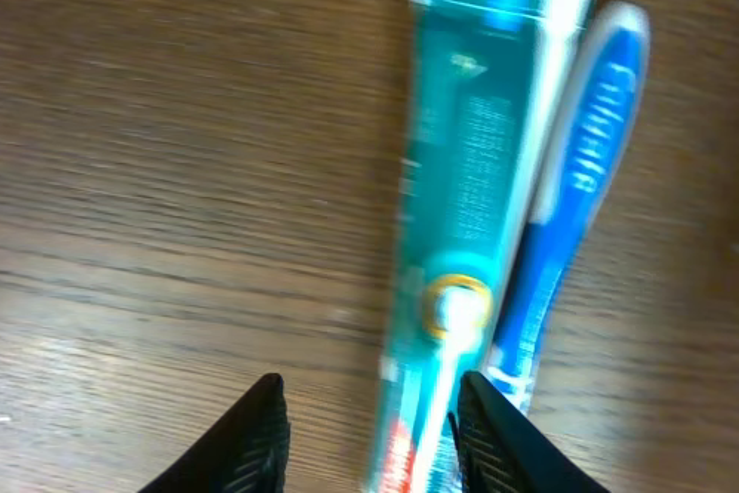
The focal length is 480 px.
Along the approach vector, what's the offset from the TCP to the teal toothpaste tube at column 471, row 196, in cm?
~2.6 centimetres
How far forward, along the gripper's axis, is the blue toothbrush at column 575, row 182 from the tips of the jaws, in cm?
~2.8 centimetres
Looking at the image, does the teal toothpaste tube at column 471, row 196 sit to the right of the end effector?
yes
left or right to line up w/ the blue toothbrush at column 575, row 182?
right
